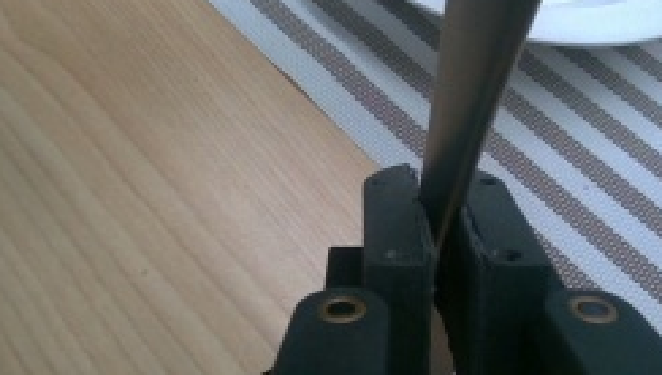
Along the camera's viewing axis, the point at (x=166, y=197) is 217 millimetres out.
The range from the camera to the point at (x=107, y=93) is 240 millimetres.
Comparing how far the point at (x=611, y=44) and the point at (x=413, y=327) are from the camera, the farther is the point at (x=611, y=44).
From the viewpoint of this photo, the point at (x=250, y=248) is 207 millimetres away.
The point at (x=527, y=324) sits 75 millimetres from the camera.
